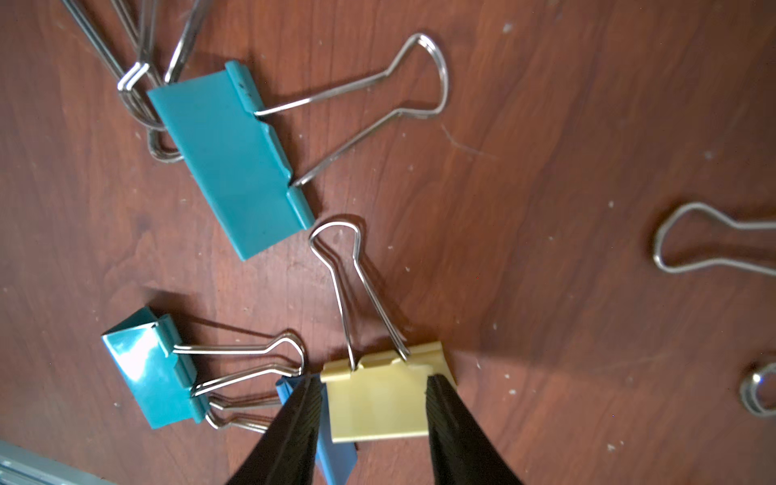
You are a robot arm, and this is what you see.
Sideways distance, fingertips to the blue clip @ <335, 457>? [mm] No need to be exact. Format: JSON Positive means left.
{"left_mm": 18}
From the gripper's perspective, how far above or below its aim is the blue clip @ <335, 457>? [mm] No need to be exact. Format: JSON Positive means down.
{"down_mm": 45}
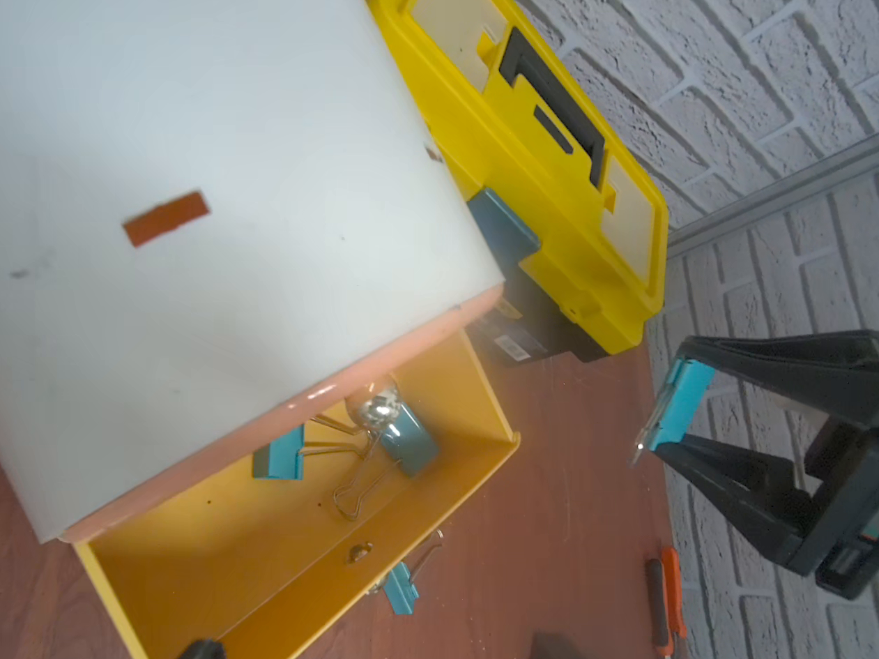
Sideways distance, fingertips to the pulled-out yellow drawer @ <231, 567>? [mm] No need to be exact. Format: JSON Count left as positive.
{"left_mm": 81}
